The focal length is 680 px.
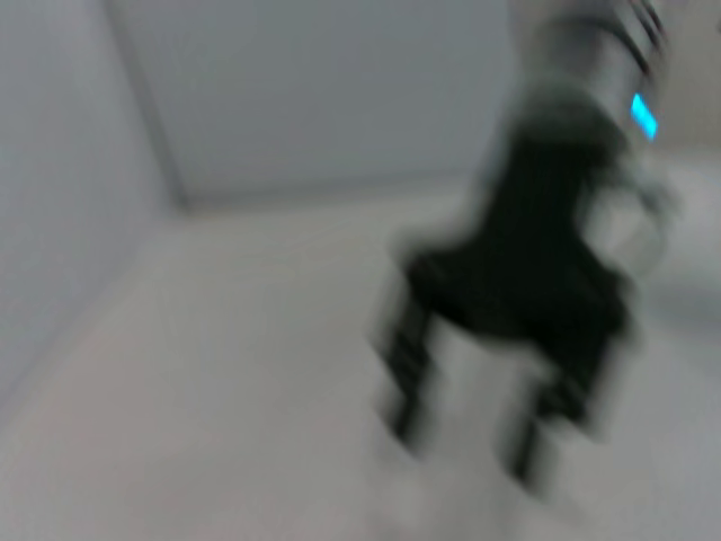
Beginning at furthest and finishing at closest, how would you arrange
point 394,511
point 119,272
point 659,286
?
point 119,272 > point 659,286 > point 394,511

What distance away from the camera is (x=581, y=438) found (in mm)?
380

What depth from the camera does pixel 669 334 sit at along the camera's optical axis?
0.445 metres

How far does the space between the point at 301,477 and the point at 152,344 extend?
0.217m

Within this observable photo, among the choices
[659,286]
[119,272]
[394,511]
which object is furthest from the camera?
[119,272]

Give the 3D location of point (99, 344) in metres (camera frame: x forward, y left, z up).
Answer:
(0.568, 0.208, -0.058)

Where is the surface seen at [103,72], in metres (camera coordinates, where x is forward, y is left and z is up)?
(0.639, 0.230, 0.186)

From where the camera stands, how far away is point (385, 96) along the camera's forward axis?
2.315 ft

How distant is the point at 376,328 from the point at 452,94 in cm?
30.3

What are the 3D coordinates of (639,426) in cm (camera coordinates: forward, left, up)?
(37.9, -15.7, -8.4)

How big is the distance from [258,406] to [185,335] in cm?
13.0

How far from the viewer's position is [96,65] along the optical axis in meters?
0.629

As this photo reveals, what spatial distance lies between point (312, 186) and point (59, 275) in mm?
303

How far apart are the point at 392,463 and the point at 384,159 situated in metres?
0.423

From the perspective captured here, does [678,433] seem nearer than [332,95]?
Yes

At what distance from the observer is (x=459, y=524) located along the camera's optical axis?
0.343 meters

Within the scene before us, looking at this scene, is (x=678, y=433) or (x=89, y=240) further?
(x=89, y=240)

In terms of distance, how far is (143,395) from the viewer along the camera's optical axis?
49.3cm

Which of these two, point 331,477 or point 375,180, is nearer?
point 331,477

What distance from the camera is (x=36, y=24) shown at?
54.7cm

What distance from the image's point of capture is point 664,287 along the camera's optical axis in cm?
49.3

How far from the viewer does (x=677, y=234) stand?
21.84 inches

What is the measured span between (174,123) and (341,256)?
0.252 m
